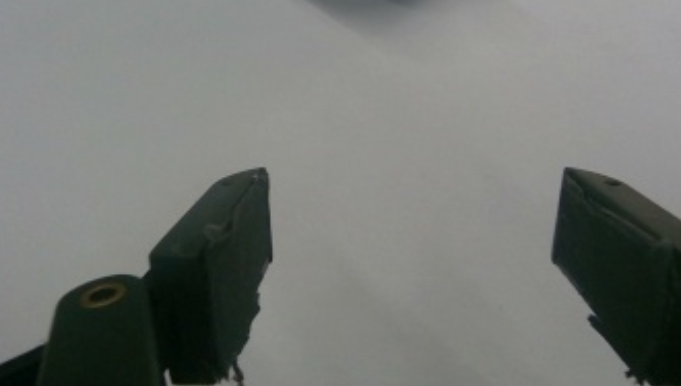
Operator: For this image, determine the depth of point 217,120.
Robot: Around 8.2 inches.
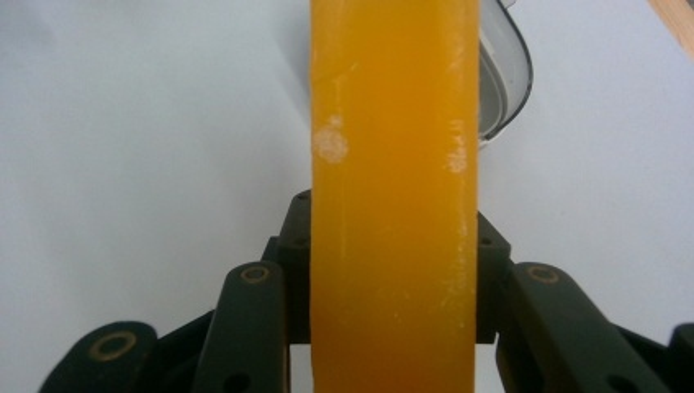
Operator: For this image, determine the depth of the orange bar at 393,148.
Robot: Around 2.7 inches.
